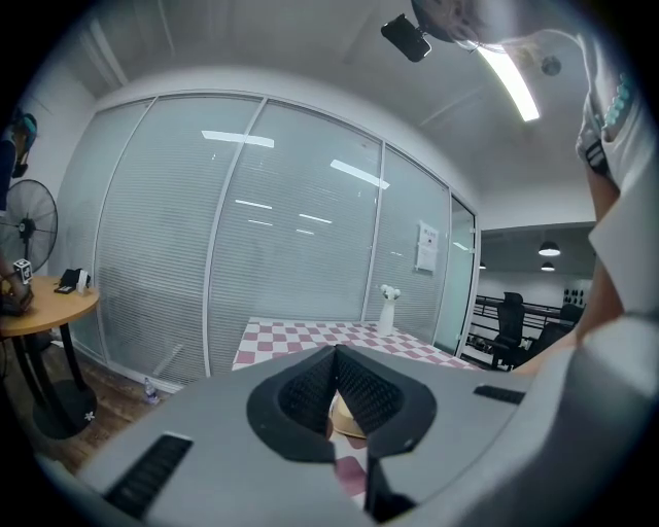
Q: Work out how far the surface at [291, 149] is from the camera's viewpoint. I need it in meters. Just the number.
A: 0.930
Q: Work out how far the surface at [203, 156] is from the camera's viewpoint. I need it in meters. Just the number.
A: 0.725
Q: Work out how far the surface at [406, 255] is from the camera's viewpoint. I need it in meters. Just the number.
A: 1.299
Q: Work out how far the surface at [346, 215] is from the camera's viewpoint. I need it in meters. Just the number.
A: 1.082
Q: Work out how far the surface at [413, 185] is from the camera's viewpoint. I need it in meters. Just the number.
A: 1.330
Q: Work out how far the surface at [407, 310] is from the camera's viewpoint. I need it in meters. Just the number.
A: 1.331
